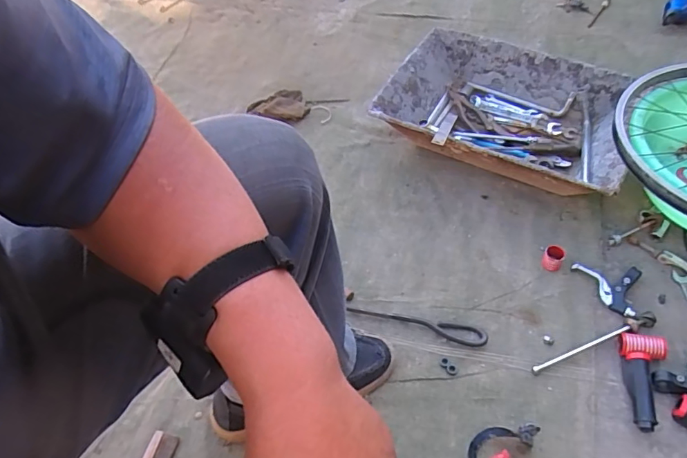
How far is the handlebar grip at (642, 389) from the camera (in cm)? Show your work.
Edge pixels: (643, 334), (643, 432)
Actual span ≈ 14.1 cm
Span in the image = 432 - 334 = 98 px
Focal length ≈ 470 px
Depth = focal length * actual span / span in the image = 470 * 14.1 / 98 = 67.6 cm
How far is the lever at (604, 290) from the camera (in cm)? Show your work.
Edge pixels: (572, 271), (640, 271)
Actual span ≈ 11.2 cm
Span in the image = 640 - 572 = 68 px
Depth = focal length * actual span / span in the image = 470 * 11.2 / 68 = 77.4 cm
